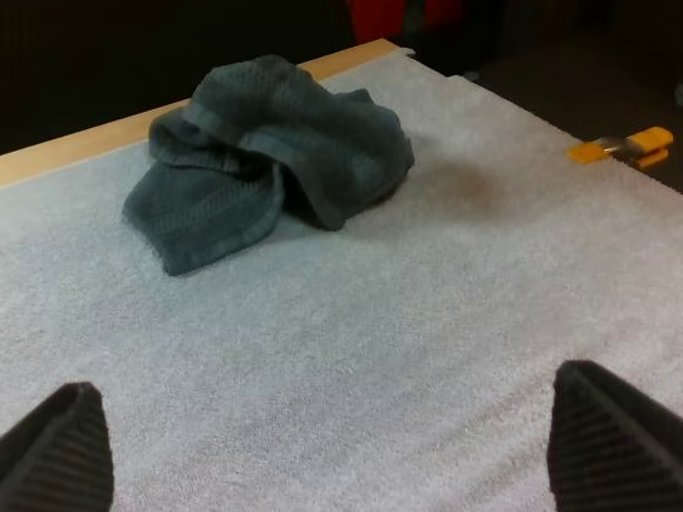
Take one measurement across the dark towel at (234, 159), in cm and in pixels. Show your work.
Real size: about 25.1 cm
Edges: (134, 188), (394, 115)
Size in the image = sqrt((394 - 134)^2 + (188 - 115)^2) = 270 px
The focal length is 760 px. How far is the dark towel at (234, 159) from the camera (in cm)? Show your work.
Distance from the camera = focal length * real size / size in the image = 760 * 25.1 / 270 = 70.7 cm
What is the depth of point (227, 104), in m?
0.68
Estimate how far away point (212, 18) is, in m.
1.13
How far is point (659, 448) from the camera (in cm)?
7.7
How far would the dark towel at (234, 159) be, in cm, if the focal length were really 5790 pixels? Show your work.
Distance from the camera = focal length * real size / size in the image = 5790 * 25.1 / 270 = 538.3 cm
